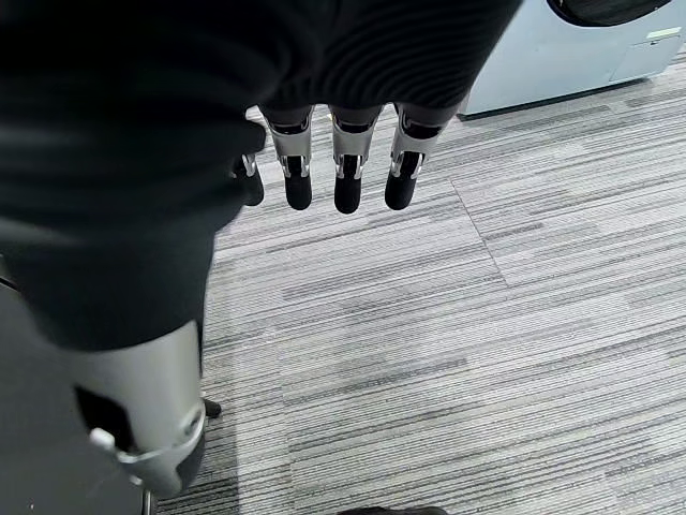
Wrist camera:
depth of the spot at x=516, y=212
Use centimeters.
72.7 cm.

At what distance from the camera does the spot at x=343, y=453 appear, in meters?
0.544 m.

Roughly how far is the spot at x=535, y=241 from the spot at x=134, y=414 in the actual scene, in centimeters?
77.8 cm.

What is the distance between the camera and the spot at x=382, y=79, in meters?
0.077 m.

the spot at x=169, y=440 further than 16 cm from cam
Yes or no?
No.

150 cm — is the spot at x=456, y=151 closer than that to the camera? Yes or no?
Yes.

